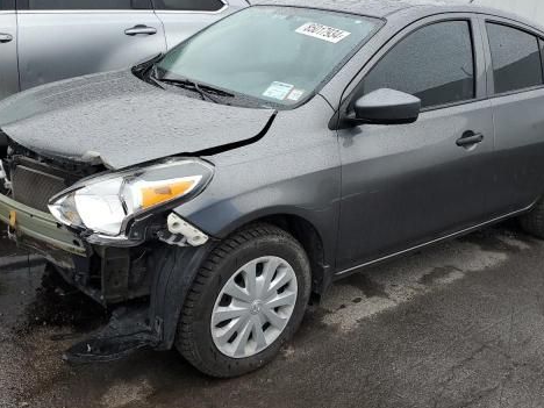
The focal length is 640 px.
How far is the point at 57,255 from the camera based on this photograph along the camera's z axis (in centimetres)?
277

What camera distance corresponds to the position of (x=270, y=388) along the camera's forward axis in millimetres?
2853

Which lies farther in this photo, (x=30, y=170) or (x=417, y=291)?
(x=417, y=291)

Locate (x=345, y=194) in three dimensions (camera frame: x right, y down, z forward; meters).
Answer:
(0.35, -0.04, 3.02)

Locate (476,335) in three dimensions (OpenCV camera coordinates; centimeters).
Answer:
(110, 71, 342)

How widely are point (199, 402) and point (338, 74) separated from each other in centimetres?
164

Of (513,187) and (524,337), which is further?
(513,187)

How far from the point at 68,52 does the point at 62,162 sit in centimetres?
242

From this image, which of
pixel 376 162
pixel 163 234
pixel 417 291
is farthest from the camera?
pixel 417 291

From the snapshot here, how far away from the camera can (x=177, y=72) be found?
3.63 meters

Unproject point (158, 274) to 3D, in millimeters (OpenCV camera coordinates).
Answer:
(-460, 288, 2614)

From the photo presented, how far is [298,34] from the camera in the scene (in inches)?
137

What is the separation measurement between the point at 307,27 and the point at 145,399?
2099 millimetres

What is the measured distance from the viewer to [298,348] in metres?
3.17

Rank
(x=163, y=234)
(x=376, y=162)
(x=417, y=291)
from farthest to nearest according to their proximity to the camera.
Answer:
(x=417, y=291) > (x=376, y=162) > (x=163, y=234)

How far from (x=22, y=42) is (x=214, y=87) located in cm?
202

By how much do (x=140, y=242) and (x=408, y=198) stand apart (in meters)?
1.51

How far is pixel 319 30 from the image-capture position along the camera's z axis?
135 inches

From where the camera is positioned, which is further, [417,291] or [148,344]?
[417,291]

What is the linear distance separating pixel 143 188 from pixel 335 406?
4.08ft

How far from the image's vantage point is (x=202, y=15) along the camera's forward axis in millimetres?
5498

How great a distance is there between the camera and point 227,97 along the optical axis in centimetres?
319

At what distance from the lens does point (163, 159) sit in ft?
8.44
